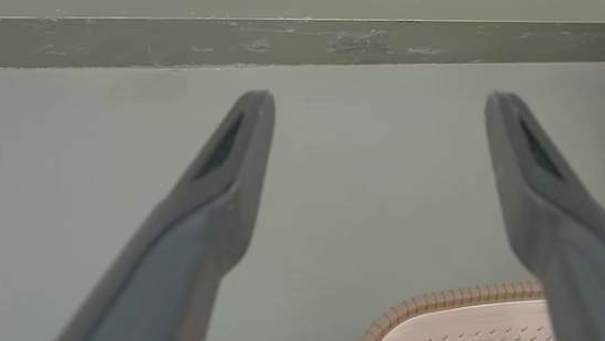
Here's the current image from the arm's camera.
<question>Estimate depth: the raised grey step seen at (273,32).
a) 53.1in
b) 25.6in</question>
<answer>b</answer>
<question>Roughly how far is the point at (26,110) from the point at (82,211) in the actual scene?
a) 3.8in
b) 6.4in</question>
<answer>b</answer>
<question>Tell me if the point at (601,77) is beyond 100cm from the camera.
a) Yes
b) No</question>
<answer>b</answer>
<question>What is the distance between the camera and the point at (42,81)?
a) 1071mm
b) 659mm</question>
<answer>b</answer>
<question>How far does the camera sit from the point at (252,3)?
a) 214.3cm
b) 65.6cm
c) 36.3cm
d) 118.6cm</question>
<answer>b</answer>
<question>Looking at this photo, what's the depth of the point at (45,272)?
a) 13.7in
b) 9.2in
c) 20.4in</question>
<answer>c</answer>
